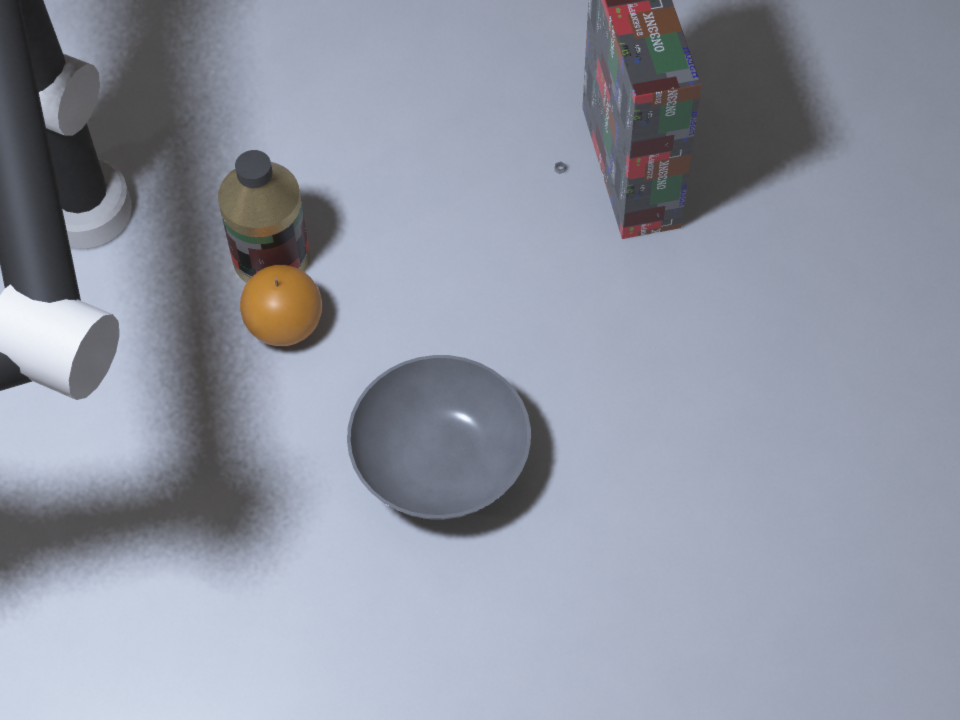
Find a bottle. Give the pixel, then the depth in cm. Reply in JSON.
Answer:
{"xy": [263, 216], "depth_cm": 159.5}

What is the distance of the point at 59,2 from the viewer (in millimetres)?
1850

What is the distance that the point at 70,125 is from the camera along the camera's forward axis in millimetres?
1560

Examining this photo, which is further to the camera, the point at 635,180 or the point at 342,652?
the point at 635,180

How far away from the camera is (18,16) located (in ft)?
4.290

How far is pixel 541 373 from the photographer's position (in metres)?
1.637

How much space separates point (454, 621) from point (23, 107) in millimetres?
535

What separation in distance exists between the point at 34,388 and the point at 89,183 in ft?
0.608

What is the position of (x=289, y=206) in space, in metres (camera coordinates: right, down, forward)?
(-0.161, -0.130, 1.604)

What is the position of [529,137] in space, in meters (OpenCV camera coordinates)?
(0.046, -0.207, 1.762)

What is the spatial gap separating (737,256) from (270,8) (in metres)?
0.523

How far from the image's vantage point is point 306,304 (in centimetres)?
161.1

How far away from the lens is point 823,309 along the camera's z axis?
1665mm

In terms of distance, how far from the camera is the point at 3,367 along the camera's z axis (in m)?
1.264

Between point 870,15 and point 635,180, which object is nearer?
point 635,180

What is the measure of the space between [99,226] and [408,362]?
1.036 ft

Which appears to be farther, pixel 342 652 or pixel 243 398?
pixel 243 398

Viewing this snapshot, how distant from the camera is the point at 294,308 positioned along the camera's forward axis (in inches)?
63.19
